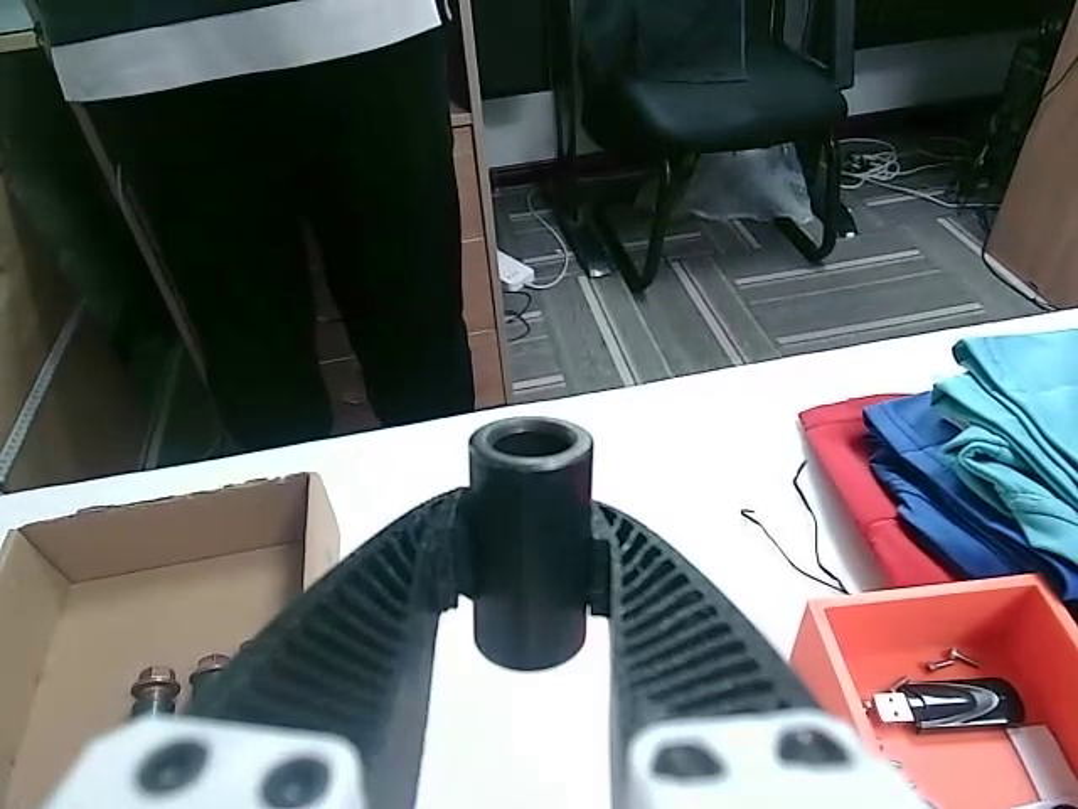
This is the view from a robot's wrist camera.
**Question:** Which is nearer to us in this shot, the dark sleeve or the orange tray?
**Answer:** dark sleeve

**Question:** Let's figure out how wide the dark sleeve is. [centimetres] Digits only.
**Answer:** 2.1

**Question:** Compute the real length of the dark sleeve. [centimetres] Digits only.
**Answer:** 4.7

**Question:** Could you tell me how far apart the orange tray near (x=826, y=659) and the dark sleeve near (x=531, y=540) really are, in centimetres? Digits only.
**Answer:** 21.7

